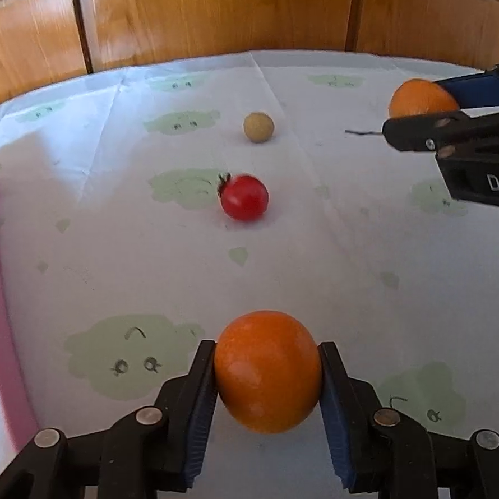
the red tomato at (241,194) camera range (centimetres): 20
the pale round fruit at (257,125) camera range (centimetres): 26
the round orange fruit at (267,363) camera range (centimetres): 9
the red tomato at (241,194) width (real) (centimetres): 3
